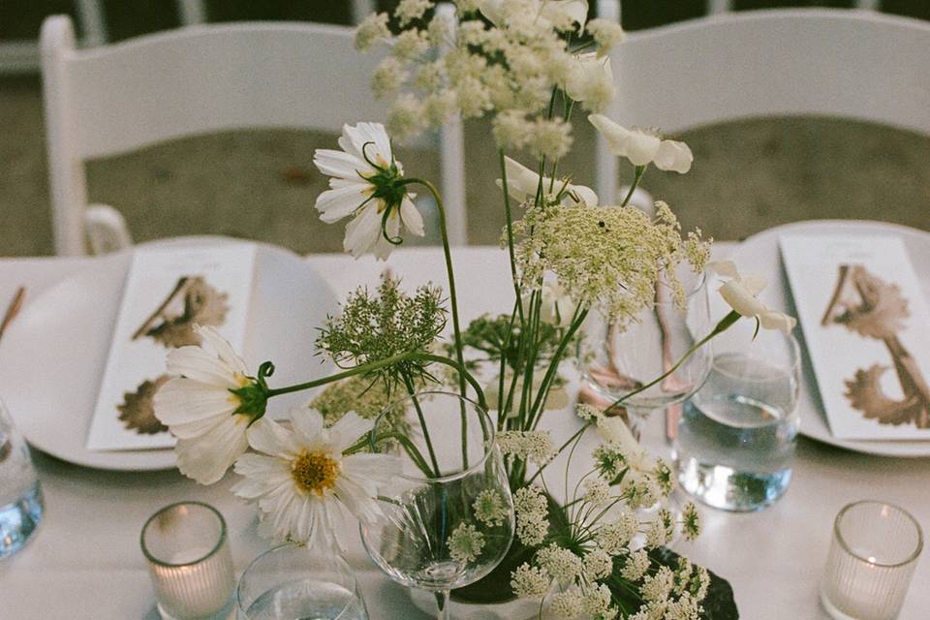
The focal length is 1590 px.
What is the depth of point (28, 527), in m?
1.053
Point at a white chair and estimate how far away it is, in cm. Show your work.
Location: (206, 100)
Opposite edges: (46, 106), (459, 123)
Span in pixels = sqrt((459 - 46)^2 + (123 - 106)^2) = 413 px
Real span ≈ 38.5 cm
Distance = focal length * real span / span in pixels = 1590 * 38.5 / 413 = 148.2 cm
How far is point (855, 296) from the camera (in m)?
1.216
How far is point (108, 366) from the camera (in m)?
1.181
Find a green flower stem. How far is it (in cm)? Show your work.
Location: (451, 302)
Opposite edges: (431, 183), (466, 468)
Span in pixels = sqrt((466 - 431)^2 + (468 - 183)^2) = 287 px
Real span ≈ 15.4 cm
Distance = focal length * real span / span in pixels = 1590 * 15.4 / 287 = 85.3 cm
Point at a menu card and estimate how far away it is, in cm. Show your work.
Location: (167, 328)
Opposite edges: (95, 449), (219, 245)
Span in pixels = sqrt((219 - 95)^2 + (449 - 245)^2) = 239 px
Real span ≈ 18.4 cm
Distance = focal length * real span / span in pixels = 1590 * 18.4 / 239 = 122.4 cm
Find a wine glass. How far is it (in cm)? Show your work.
Location: (648, 352)
Opposite edges: (594, 400), (706, 297)
Span in pixels = sqrt((706 - 594)^2 + (400 - 297)^2) = 152 px
Real span ≈ 9.8 cm
Distance = focal length * real span / span in pixels = 1590 * 9.8 / 152 = 102.5 cm
